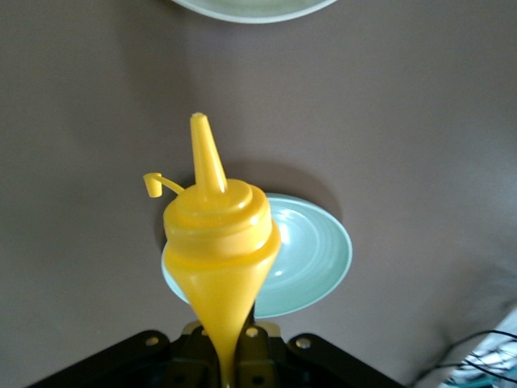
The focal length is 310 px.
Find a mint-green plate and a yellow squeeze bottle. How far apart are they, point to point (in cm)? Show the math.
Mint-green plate: at (313, 260), depth ≈ 35.9 cm
Yellow squeeze bottle: at (221, 230), depth ≈ 9.8 cm
Gap in the image plane ≈ 9.7 cm
Depth gap = 35.9 - 9.8 = 26.1 cm
Total distance = √(gap in the image plane² + depth gap²) = √(9.7² + 26.1²) = 27.8 cm
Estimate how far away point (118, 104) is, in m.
0.24
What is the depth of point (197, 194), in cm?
10.9
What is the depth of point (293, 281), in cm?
38.1
